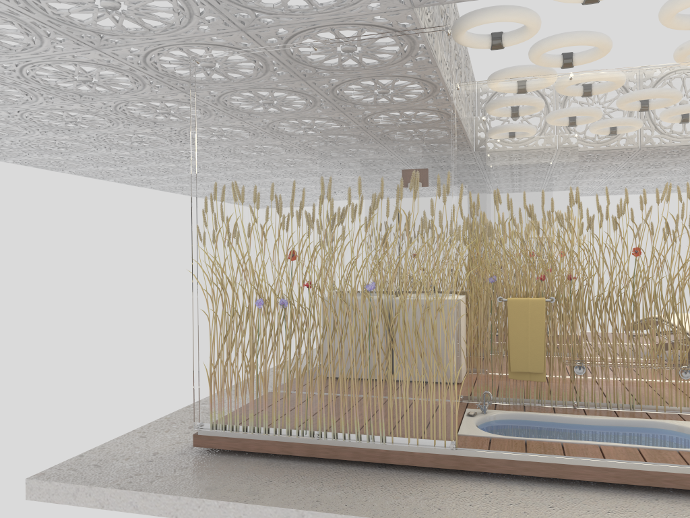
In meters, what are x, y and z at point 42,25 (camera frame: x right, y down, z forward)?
(-2.07, -1.59, 4.08)

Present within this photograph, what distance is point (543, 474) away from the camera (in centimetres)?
354

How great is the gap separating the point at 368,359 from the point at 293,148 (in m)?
1.46

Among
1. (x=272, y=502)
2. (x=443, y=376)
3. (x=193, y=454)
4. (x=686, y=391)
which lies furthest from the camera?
(x=686, y=391)

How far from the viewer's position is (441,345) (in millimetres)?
3683

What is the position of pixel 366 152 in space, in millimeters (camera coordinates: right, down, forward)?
(135, -676, 3809)

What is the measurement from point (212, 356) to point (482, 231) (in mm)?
2323

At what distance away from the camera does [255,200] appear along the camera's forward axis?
4.03 m

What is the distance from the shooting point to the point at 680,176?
14.5 feet

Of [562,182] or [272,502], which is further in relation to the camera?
[562,182]

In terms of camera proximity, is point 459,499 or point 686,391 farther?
point 686,391

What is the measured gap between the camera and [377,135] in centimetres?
379

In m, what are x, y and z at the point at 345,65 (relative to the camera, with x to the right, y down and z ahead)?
(0.00, -1.24, 3.84)

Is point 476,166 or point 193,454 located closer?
point 193,454

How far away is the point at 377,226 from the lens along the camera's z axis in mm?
3792

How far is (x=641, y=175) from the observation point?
177 inches

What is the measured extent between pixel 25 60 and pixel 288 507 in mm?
3984

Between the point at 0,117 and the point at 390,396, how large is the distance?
219 inches

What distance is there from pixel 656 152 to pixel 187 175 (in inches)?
344

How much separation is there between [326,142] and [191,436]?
247 centimetres

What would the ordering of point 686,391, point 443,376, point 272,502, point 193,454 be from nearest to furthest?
point 272,502 < point 443,376 < point 193,454 < point 686,391

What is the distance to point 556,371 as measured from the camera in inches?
184

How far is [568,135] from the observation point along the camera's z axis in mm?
4646
